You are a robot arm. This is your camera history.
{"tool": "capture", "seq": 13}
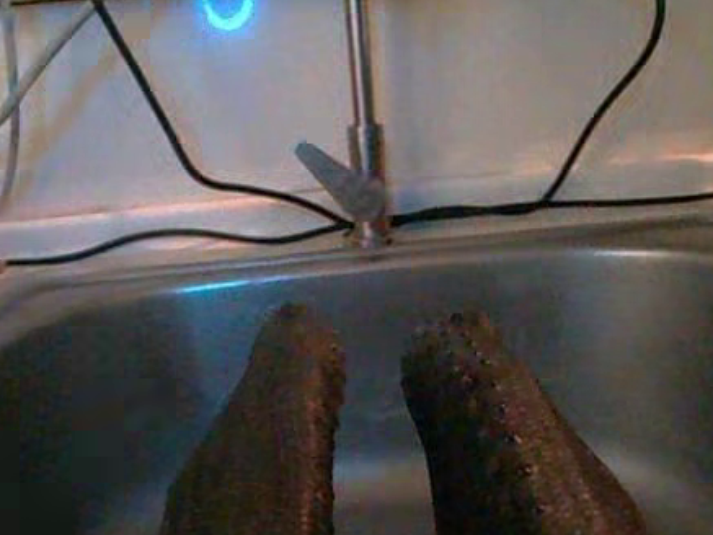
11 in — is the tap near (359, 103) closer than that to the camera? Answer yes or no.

no

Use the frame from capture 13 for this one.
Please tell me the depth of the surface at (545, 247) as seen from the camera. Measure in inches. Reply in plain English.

Roughly 18.2 in.

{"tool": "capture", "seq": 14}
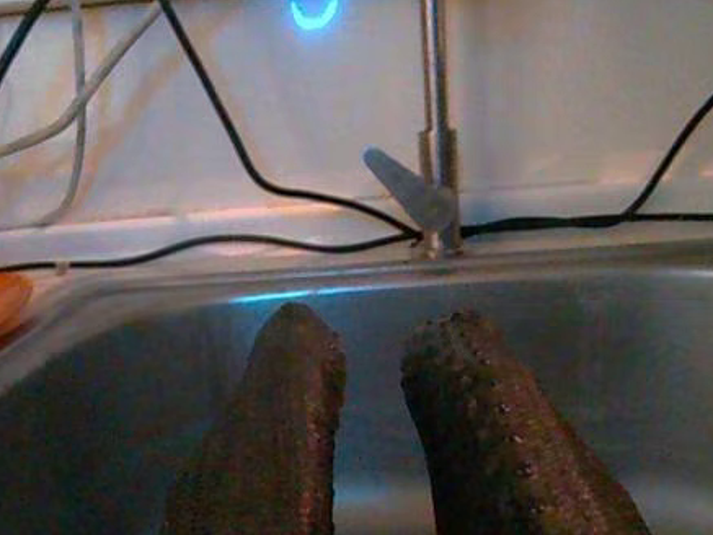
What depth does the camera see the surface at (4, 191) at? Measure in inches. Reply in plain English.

Approximately 20.1 in.

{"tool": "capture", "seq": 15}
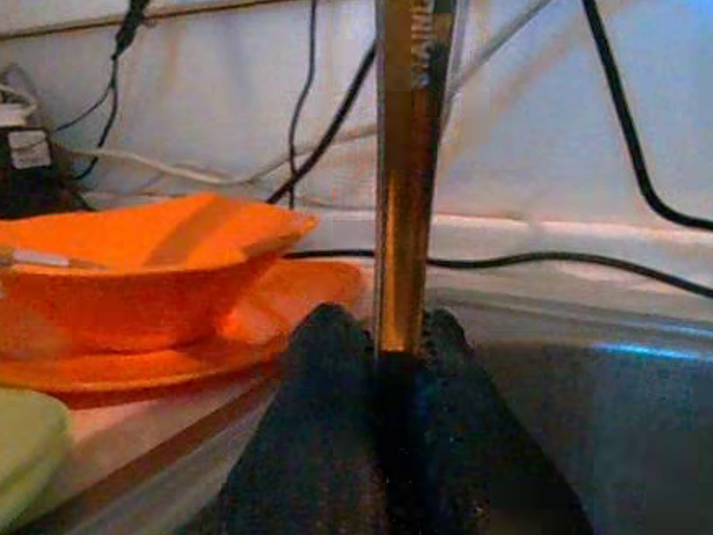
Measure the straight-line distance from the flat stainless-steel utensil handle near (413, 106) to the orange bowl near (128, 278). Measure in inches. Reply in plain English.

About 9.1 in.

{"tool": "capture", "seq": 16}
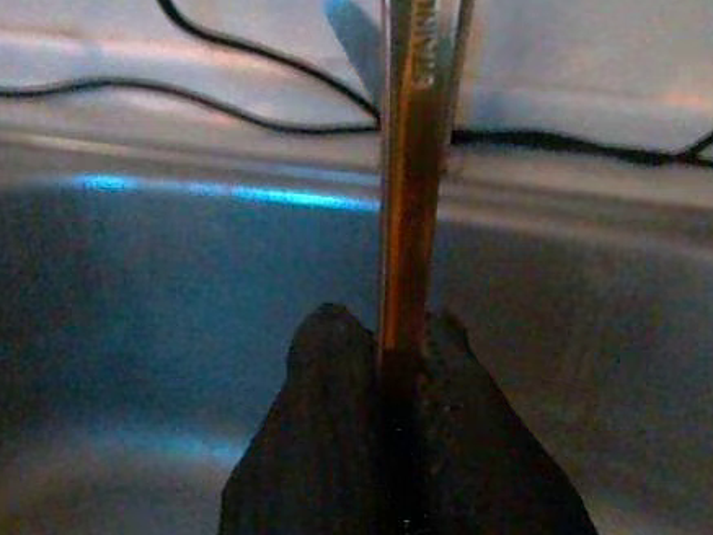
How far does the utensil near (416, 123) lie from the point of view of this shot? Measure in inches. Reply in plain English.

Somewhere near 2.8 in.

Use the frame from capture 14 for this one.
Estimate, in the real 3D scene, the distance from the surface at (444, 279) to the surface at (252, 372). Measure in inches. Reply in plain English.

About 14.0 in, straight-line.

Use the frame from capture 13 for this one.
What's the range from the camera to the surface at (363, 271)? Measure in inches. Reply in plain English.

The camera is 18.1 in from the surface at (363, 271).

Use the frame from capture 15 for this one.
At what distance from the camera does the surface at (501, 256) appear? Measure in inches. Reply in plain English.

The surface at (501, 256) sits about 18.1 in away.

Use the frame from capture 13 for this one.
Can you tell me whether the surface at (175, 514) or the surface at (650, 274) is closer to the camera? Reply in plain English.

The nearer one is the surface at (175, 514).

